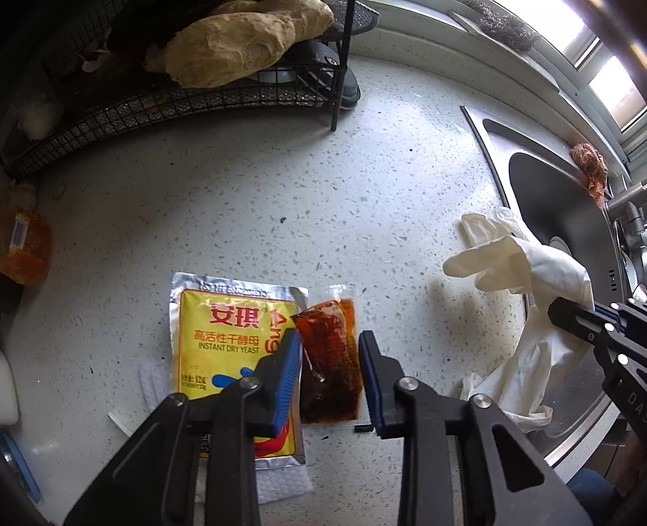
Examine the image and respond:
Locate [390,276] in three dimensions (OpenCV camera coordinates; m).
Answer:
(0.035, 0.003, 0.131)

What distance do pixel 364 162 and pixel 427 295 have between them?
9.2 cm

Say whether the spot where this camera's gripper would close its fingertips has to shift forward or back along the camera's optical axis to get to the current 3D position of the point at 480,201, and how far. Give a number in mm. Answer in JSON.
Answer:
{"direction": "forward", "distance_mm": 25}

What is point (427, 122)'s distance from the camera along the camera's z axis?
0.553 ft

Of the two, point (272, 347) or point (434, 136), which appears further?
point (434, 136)

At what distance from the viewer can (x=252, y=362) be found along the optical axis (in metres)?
0.098

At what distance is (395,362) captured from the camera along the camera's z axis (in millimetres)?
88

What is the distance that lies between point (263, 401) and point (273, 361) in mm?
22

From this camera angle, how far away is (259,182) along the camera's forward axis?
0.439 ft

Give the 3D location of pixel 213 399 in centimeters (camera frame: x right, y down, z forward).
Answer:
(-3.8, 4.4, 6.8)

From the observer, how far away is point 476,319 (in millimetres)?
133

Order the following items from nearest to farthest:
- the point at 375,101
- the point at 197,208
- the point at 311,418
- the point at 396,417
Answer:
1. the point at 396,417
2. the point at 311,418
3. the point at 197,208
4. the point at 375,101

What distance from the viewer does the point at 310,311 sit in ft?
0.355

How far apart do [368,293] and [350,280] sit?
12mm

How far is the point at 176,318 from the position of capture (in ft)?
0.310

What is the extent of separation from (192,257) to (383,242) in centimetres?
10.6

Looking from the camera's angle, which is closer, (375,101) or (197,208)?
(197,208)

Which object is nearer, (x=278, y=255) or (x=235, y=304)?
(x=235, y=304)

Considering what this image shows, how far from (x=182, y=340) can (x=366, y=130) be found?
0.173 m

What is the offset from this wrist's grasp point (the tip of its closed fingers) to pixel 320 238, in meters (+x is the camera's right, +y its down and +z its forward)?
(-0.003, -0.052, 0.000)

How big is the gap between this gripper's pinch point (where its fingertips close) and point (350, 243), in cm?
5.1

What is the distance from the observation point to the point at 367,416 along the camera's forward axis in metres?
0.112

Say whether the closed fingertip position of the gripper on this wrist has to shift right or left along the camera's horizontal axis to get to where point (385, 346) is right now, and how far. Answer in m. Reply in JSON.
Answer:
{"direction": "right", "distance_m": 0.031}

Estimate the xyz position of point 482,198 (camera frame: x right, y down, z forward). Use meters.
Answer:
(0.121, -0.056, 0.157)

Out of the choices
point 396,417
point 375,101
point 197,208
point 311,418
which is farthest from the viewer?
point 375,101

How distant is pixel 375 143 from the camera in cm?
15.3

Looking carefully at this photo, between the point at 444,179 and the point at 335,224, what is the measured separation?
92 millimetres
